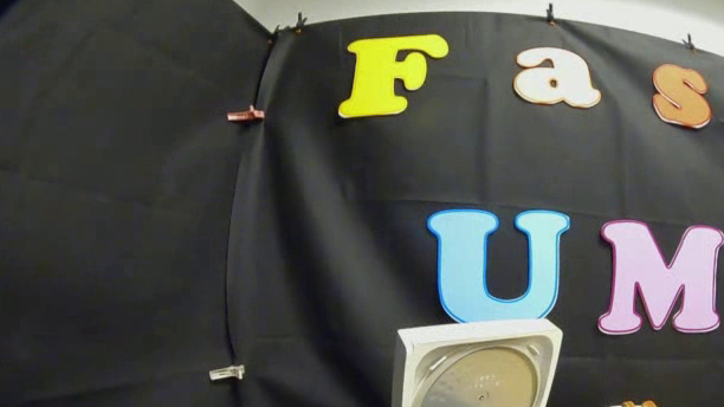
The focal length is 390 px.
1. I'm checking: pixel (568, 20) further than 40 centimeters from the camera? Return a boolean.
true
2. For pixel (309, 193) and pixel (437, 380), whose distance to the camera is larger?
pixel (309, 193)
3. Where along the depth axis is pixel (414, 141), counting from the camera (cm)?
90.8
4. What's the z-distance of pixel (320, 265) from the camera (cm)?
87.5
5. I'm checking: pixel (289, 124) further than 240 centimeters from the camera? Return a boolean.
false
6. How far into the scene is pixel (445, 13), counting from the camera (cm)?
100.7
